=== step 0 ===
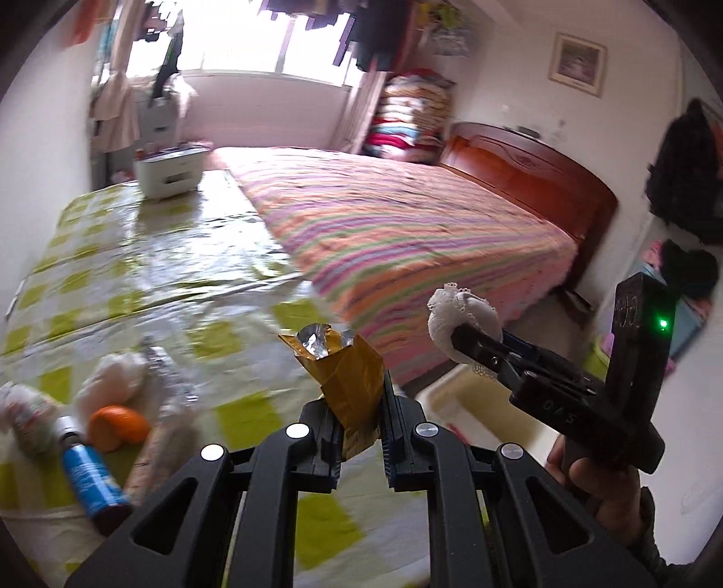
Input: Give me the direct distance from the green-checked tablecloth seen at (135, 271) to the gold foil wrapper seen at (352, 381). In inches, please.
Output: 17.1
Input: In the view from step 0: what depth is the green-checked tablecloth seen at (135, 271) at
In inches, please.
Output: 12.9
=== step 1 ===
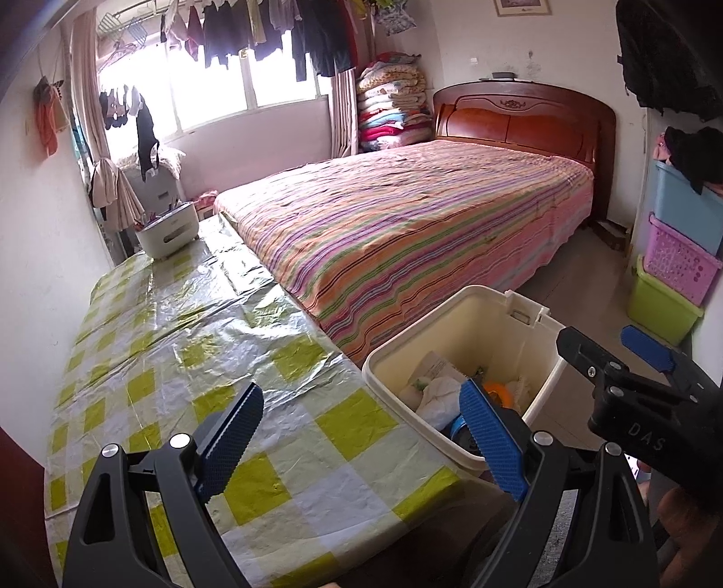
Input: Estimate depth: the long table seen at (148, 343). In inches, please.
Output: 14.5
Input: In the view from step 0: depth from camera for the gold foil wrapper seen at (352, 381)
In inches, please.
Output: 3.5
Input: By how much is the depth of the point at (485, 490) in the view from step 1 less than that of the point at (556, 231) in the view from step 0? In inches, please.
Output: 52.9
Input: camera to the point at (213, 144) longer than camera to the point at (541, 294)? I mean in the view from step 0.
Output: Yes
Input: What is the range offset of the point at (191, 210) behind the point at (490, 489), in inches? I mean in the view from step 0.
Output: 18.5
